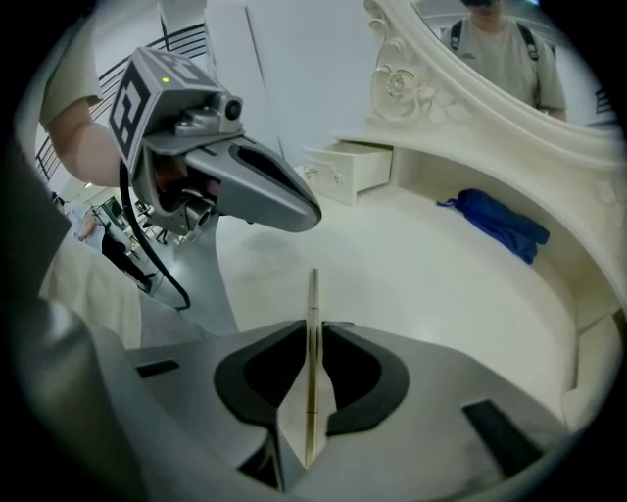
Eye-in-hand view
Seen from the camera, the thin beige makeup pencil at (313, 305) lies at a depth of twelve centimetres.
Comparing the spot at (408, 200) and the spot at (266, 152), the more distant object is the spot at (408, 200).
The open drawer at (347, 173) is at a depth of nineteen centimetres.
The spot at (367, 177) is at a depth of twenty-two centimetres.
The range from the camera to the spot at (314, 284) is fourteen centimetres.
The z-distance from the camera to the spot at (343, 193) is twenty-two centimetres.
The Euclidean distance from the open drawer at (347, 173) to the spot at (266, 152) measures eleven centimetres.
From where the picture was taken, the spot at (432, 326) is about nine centimetres away.
